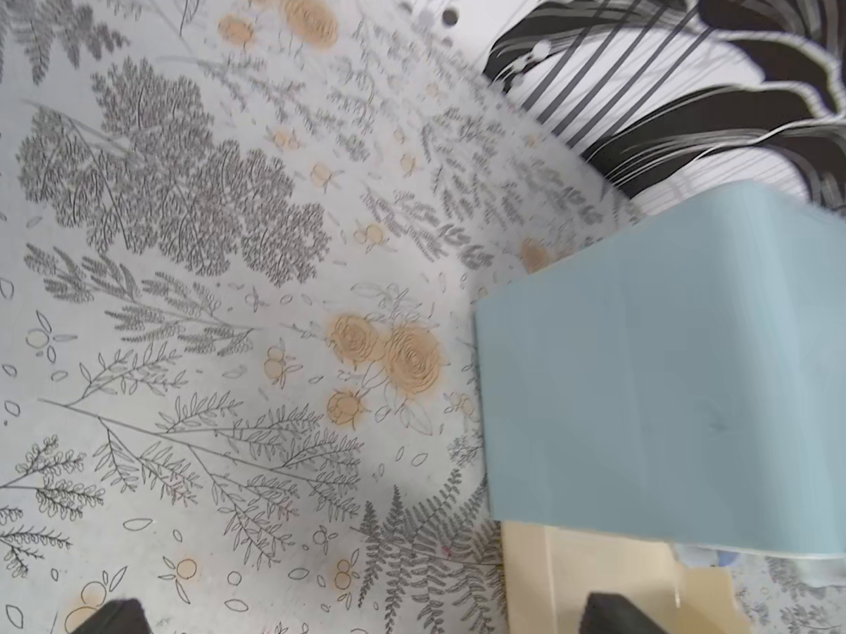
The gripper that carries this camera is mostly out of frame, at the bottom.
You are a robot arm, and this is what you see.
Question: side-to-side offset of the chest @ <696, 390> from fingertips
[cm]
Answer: Right 13.4 centimeters

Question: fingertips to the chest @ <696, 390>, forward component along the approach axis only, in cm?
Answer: 9.8 centimeters

